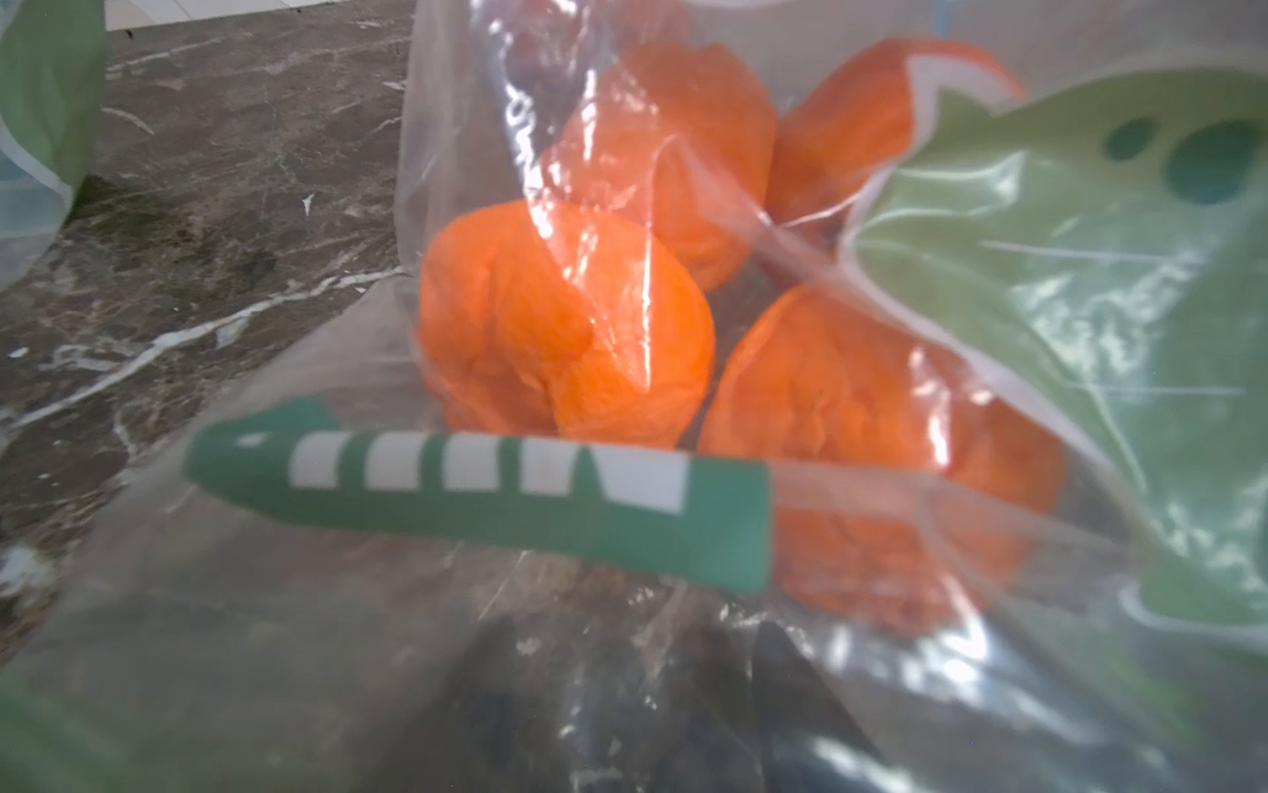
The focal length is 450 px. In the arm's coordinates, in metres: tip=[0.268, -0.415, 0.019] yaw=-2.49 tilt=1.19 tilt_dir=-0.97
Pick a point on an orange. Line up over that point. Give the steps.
Orange: at (565, 320)
Where the gripper would land: (624, 658)
Error right in the image: about -0.016 m
Error up in the image: about 0.031 m
Image right, in the arm's axes = (cos(yaw), sin(yaw)) = (cos(-2.49), sin(-2.49)) = (-0.795, -0.606)
Image up, in the arm's axes = (-sin(yaw), cos(yaw)) = (0.606, -0.795)
Move = error right * image right + error up * image up = -0.016 * (-0.795, -0.606) + 0.031 * (0.606, -0.795) = (0.032, -0.015) m
New position = tip + move = (0.268, -0.415) + (0.032, -0.015) = (0.300, -0.430) m
Distance to move = sqrt(0.032^2 + (-0.015)^2) = 0.035 m
Lined up to begin with (within 0.02 m)? 0.035 >= 0.02, so no
